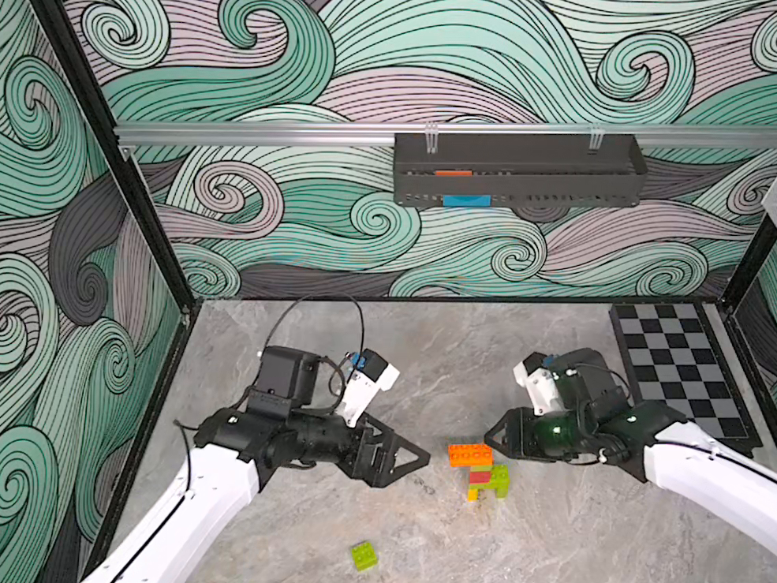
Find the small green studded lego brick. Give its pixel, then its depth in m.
(364, 557), 0.871 m
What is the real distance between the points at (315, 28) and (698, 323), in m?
0.869
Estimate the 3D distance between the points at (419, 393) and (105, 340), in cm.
55.2
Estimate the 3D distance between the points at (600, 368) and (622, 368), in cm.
48.7
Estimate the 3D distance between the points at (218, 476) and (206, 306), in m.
0.800
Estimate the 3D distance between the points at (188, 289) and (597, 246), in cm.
87.6
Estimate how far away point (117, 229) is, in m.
1.029
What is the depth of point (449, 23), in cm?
85.6
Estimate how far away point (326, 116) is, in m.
0.959
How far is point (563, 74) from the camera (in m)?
0.915
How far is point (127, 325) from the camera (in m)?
1.063
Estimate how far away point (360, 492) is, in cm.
95.6
